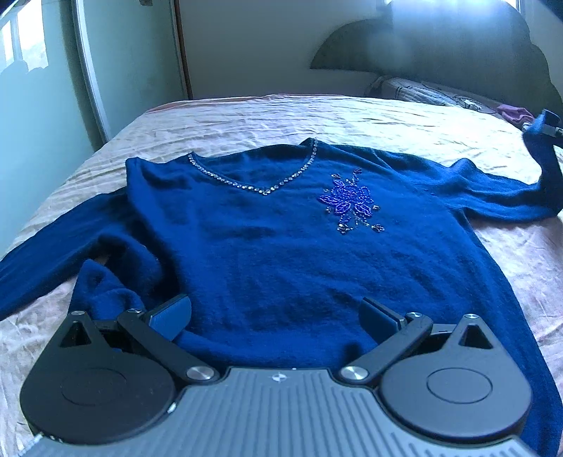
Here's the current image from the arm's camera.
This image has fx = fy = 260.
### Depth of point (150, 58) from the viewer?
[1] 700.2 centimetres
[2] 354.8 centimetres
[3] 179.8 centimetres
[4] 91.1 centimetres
4

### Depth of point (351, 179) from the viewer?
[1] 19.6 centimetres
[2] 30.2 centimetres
2

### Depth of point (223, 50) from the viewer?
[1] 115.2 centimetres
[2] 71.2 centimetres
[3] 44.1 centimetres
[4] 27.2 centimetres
1

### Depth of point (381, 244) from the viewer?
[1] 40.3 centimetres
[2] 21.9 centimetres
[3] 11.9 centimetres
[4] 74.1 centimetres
2

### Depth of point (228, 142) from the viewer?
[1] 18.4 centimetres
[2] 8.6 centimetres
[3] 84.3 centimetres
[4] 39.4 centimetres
4

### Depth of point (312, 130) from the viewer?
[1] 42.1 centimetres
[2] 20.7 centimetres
1

